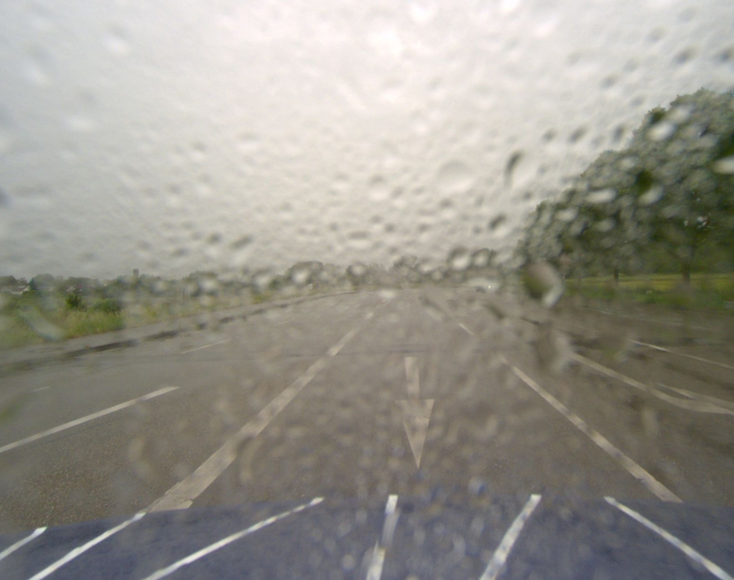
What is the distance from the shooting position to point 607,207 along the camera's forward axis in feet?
86.1

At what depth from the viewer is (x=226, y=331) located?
52.8 ft

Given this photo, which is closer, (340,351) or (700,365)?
(700,365)

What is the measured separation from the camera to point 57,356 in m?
11.4

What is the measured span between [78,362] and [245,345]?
4074mm

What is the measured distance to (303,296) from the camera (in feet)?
129

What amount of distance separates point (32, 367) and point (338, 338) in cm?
728

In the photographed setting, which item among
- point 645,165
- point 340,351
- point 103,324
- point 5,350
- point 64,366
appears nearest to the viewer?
point 340,351

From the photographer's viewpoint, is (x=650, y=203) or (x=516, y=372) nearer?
(x=516, y=372)

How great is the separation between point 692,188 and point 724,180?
192 inches

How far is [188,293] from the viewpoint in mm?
23930

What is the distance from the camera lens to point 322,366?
851 cm

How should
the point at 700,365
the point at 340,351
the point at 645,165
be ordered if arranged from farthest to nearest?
the point at 645,165 > the point at 340,351 > the point at 700,365

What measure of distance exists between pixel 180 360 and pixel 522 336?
28.5 ft

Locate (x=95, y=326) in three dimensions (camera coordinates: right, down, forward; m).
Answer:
(-9.57, 1.28, 15.71)

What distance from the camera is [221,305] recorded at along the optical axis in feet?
84.6

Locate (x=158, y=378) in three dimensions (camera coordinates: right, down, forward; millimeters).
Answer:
(-3917, 1671, 8306)

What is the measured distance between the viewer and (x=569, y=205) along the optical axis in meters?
34.7

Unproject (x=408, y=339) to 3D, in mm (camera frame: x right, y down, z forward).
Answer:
(1184, 1350, 11578)

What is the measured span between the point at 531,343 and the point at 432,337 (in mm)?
2748

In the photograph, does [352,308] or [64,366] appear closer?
[64,366]

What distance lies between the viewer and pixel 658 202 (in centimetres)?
2244

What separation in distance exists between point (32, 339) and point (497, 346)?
43.8 feet
